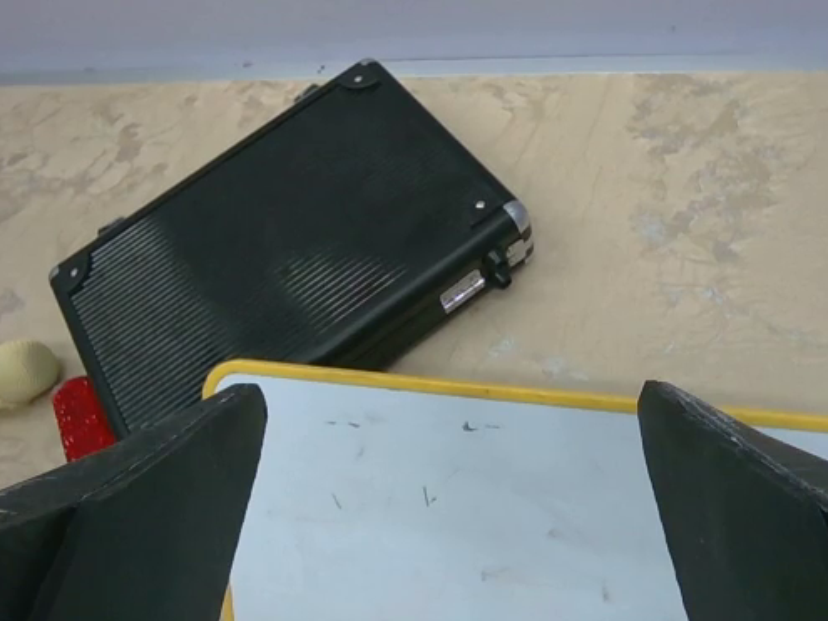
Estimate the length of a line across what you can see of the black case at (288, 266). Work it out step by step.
True size ≈ 28.9 cm
Edge pixels: (98, 393), (466, 149)
Size in pixels = √((466 - 98)² + (393 - 149)²) = 442 px
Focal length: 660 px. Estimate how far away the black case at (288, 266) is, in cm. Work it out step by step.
Depth = focal length × true size / size in pixels = 660 × 28.9 / 442 = 43.2 cm
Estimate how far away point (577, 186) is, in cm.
49.1
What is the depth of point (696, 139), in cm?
48.8
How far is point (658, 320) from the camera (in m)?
0.43
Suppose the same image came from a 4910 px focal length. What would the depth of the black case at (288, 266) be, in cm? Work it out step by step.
Depth = focal length × true size / size in pixels = 4910 × 28.9 / 442 = 321.0 cm
